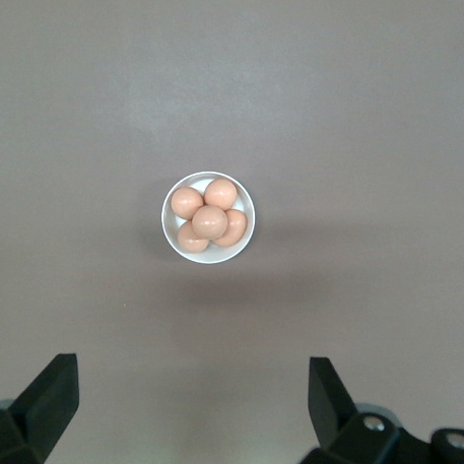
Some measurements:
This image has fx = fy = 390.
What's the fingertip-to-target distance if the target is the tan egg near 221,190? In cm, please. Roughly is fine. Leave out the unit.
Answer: 34
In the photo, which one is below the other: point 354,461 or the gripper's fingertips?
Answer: point 354,461
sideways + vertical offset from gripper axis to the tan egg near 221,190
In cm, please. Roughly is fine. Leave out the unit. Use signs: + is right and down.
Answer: [1, -6]
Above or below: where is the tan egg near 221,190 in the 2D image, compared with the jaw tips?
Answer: above
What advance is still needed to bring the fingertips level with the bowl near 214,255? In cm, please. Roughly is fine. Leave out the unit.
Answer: 36
